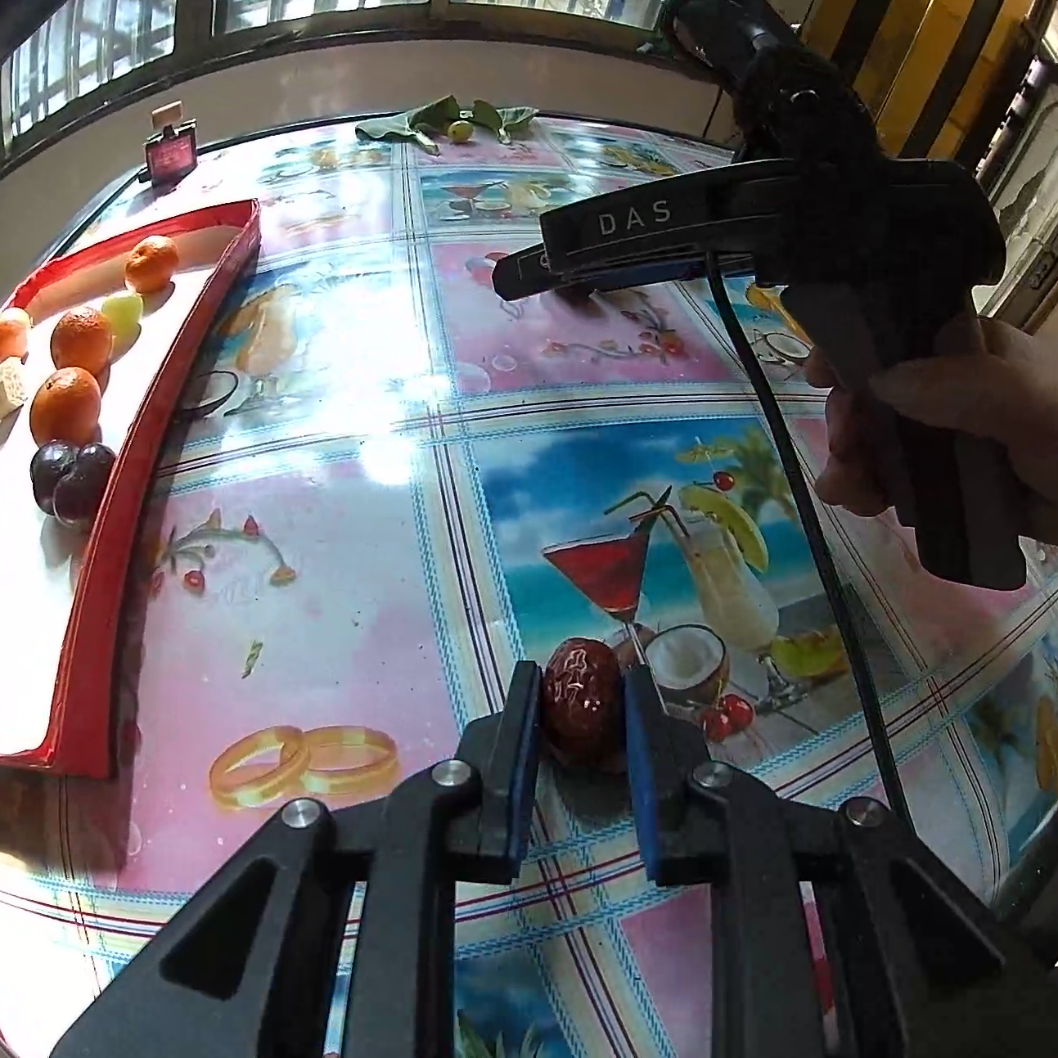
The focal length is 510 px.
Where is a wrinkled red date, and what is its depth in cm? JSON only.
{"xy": [582, 699], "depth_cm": 11.4}
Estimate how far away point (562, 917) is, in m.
0.09
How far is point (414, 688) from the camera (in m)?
0.12
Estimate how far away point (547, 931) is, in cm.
9.1
